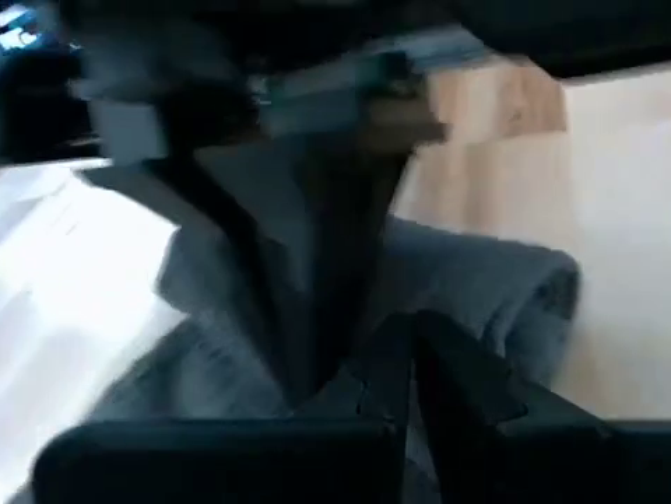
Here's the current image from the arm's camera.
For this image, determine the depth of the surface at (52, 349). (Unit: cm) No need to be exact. 21 centimeters.
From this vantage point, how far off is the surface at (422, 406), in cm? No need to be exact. 9 centimeters.
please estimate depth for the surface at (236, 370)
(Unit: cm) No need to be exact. 16 centimeters.
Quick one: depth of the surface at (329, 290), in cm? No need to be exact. 12 centimeters.
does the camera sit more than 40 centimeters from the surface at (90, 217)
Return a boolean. False
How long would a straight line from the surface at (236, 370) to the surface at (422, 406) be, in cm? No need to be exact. 8 centimeters.
